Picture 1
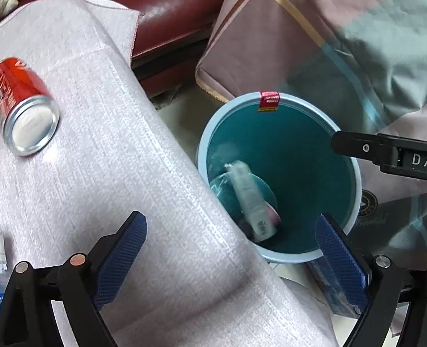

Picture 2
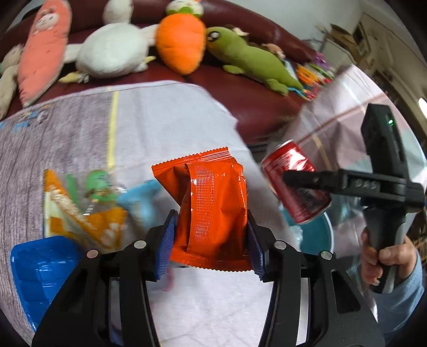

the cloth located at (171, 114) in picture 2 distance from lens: 31.9 centimetres
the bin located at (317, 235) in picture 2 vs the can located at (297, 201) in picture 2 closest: The can
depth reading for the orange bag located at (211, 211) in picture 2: 10.0 centimetres
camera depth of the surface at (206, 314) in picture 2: 15.1 centimetres
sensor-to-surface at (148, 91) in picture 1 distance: 58.0 centimetres
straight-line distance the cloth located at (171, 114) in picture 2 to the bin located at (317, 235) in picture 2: 53.5 centimetres
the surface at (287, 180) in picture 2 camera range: 16.2 centimetres
